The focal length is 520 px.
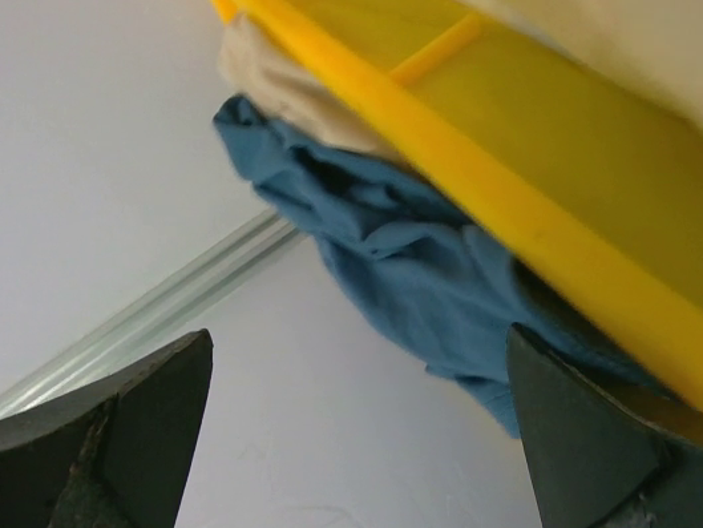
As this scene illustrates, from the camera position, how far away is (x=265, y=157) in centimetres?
26.6

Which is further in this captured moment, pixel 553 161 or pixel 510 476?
pixel 510 476

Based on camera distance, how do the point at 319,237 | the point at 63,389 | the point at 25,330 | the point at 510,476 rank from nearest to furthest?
the point at 319,237
the point at 510,476
the point at 25,330
the point at 63,389

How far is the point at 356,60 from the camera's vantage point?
0.17 metres

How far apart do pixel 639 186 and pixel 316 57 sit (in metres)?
0.12

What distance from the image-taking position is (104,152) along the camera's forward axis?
35.0cm

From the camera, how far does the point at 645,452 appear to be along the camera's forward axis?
2.91 inches

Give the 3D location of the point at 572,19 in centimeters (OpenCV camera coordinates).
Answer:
(6.6, -7.3, 15.3)

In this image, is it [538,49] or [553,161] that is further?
[538,49]

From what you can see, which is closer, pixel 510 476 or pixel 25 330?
pixel 510 476

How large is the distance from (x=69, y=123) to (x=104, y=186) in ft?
0.17

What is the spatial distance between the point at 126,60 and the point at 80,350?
0.25 metres

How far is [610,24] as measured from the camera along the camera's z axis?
0.465 feet

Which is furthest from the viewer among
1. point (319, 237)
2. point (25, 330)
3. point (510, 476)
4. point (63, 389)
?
point (63, 389)

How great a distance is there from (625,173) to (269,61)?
0.457ft

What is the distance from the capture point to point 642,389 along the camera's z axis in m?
0.09

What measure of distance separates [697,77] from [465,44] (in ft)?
0.24

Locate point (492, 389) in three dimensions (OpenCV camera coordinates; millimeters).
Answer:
(52, 46, 189)

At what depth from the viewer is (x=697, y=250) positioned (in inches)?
4.35

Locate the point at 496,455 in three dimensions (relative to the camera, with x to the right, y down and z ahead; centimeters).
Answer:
(9.5, 12.6, 33.6)

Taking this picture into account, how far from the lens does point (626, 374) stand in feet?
0.34

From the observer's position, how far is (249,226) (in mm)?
459

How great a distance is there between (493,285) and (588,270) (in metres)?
0.03
